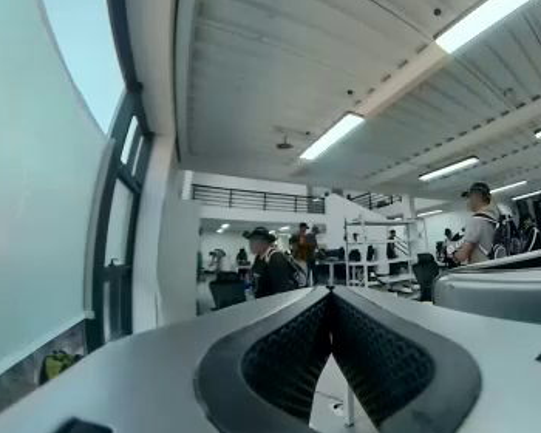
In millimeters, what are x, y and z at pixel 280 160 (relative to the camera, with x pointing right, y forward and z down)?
(153, 3934, -957)

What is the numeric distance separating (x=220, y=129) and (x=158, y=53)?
1591 mm

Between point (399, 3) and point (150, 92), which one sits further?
point (150, 92)

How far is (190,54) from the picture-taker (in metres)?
1.661

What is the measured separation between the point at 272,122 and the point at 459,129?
2.590 m

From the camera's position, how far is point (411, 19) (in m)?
1.078

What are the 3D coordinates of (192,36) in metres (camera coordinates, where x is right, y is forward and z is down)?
(-0.648, 1.437, -1.282)

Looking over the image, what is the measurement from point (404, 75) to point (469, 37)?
741mm

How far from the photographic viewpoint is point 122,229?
2193 mm

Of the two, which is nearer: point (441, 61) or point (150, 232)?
point (441, 61)

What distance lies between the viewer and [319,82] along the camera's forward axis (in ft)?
6.360

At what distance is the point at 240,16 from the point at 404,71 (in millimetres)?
1427

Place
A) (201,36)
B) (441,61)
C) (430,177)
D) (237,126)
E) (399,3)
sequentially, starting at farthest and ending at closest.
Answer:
(430,177), (237,126), (201,36), (441,61), (399,3)

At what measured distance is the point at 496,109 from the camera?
1788mm

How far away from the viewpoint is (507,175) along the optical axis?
3.519 m

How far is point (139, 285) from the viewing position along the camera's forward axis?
2324mm

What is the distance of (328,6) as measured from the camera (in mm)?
1147

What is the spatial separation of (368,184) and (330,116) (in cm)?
220.3

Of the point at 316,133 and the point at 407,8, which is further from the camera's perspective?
the point at 316,133

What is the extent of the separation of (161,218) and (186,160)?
5.222 feet

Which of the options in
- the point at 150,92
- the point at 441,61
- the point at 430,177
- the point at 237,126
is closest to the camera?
the point at 441,61

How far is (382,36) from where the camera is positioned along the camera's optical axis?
50.83 inches

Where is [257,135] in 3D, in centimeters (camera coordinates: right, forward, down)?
(-20.7, 310.9, -109.8)
